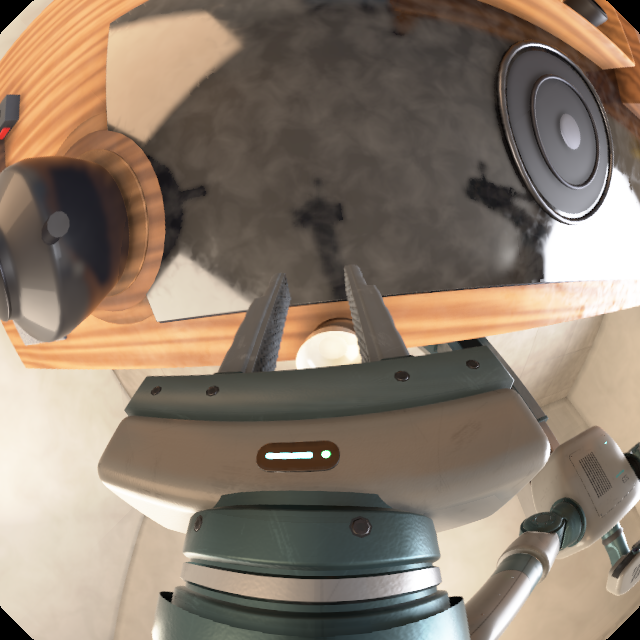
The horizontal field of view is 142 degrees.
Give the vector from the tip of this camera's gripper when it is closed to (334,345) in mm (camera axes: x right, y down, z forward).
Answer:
(28, 75, 245)

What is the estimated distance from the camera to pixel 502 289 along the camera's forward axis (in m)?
0.415

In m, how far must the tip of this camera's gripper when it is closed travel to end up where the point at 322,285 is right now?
0.180

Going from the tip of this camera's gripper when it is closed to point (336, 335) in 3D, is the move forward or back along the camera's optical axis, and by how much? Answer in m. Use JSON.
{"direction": "forward", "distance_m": 0.234}

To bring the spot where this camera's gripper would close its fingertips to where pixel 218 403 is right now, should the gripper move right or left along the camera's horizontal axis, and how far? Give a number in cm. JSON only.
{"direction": "left", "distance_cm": 2.8}

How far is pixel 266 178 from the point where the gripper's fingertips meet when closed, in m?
0.200

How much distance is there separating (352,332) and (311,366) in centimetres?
10.7

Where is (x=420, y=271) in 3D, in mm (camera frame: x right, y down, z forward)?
(154, -75, 373)

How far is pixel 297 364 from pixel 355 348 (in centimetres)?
10.6

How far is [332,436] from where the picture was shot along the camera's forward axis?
0.185ft

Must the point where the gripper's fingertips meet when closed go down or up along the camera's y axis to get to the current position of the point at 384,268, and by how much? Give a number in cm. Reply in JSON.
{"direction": "up", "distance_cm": 4.7}

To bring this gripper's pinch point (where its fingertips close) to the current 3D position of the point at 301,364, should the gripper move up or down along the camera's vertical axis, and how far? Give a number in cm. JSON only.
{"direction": "down", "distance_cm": 10.5}

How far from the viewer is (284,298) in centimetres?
18.4

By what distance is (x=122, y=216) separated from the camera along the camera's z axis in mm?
286

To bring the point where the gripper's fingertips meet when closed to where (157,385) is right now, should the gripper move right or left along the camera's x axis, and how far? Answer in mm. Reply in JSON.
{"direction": "left", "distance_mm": 56}

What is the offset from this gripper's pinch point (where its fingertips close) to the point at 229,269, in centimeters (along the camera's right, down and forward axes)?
(-13.4, -4.6, 16.3)

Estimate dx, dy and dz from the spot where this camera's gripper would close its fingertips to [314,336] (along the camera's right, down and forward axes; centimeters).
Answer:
(-0.6, 5.5, 18.4)

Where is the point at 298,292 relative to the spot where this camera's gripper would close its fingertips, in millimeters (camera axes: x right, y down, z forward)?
(-30, -12, 184)

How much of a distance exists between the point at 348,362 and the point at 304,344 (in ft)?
0.351

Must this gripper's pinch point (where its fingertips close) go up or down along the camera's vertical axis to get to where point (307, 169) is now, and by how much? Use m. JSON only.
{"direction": "up", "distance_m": 0.168}
